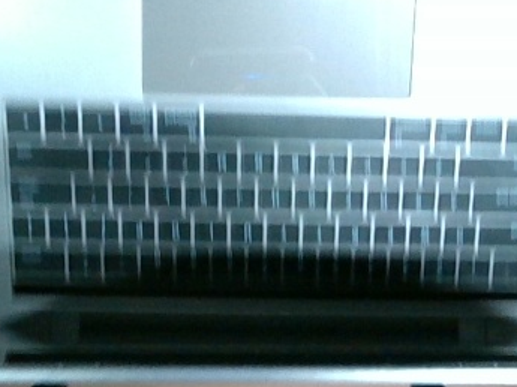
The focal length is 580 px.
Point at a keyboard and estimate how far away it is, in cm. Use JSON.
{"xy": [143, 200], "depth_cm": 30.2}
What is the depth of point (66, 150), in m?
0.296
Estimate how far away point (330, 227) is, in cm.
30.8
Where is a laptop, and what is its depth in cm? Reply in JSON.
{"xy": [268, 117], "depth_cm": 29.7}
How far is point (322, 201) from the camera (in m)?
0.306
